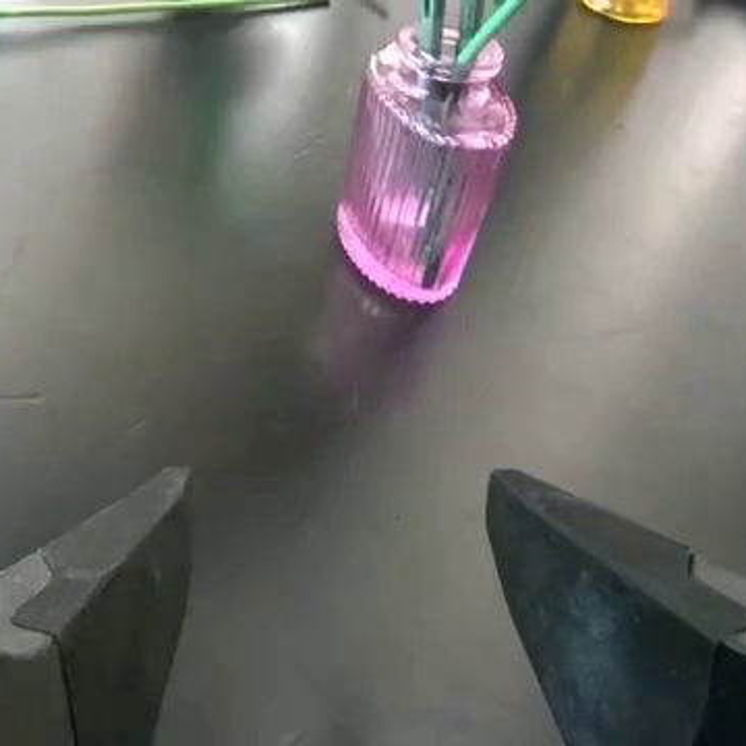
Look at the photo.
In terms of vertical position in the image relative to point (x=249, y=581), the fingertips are further up.
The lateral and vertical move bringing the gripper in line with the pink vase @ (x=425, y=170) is 0.033 m to the right and 0.045 m up.
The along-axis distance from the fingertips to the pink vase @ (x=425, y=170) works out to 0.120 m.
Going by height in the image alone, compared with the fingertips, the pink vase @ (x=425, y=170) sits higher.
